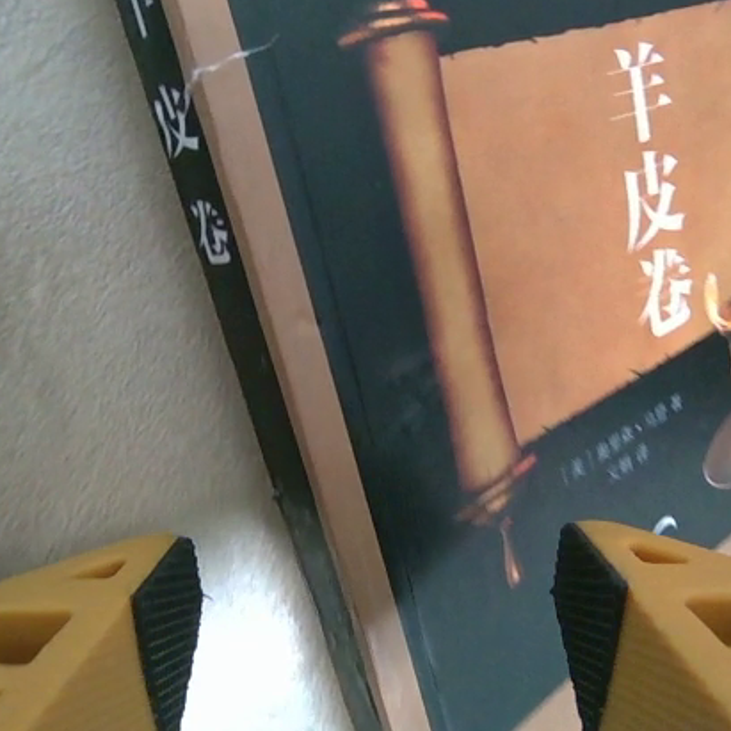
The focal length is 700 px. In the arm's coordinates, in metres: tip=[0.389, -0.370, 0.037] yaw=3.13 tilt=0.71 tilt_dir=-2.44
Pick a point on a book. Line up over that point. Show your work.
Book: at (578, 333)
Where the gripper would land: (354, 551)
Offset right in the image ~ 0.047 m
Offset up in the image ~ 0.029 m
Image right, in the arm's axes = (cos(yaw), sin(yaw)) = (cos(3.13), sin(3.13)) = (-1.000, 0.012)
Image up, in the arm's axes = (-sin(yaw), cos(yaw)) = (-0.012, -1.000)
Move = offset right * image right + offset up * image up = 0.047 * (-1.000, 0.012) + 0.029 * (-0.012, -1.000) = (-0.047, -0.028) m
Goal = tip + move = (0.389, -0.370) + (-0.047, -0.028) = (0.342, -0.398) m
Length of the move = sqrt((-0.047)**2 + (-0.028)**2) = 0.055 m
Lined up already (within 0.02 m)? 0.055 >= 0.02, so no
